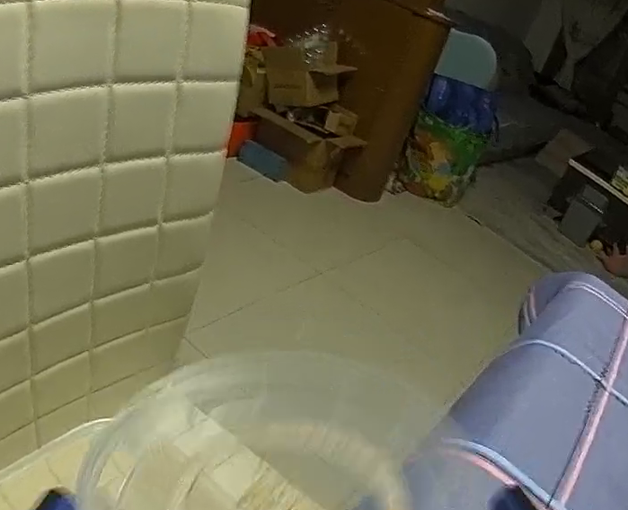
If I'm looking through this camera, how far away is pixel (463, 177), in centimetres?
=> 268.2 centimetres.
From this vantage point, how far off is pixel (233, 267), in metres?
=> 1.722 metres.
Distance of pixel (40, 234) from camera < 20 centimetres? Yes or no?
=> No.
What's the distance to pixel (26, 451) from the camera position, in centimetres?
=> 47.9 centimetres.
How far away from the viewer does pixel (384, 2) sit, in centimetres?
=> 209.6 centimetres.
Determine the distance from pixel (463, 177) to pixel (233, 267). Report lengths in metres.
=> 1.445 metres.
